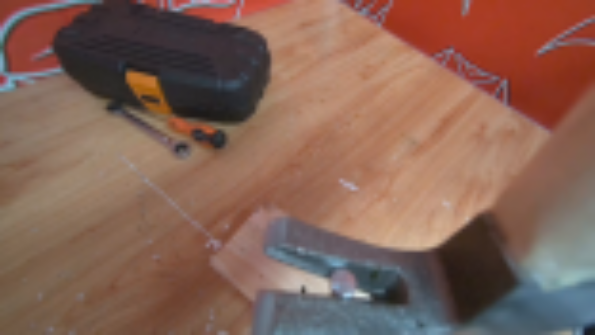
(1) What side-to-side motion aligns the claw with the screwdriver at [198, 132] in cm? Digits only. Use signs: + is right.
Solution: -16.5
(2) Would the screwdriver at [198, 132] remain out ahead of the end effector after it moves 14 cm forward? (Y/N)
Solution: Y
